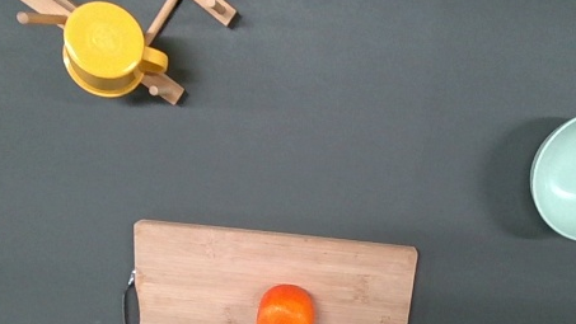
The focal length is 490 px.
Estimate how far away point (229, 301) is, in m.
0.59
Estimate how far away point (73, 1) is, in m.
0.52
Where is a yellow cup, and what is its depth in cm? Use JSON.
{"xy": [106, 54], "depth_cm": 43.5}
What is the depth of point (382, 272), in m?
0.57
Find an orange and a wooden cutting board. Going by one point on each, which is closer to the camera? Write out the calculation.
Orange: pixel (284, 320), depth ~ 53.3 cm
Wooden cutting board: pixel (202, 276), depth ~ 58.6 cm
Comparison: 53.3 < 58.6
Closer to the camera: orange
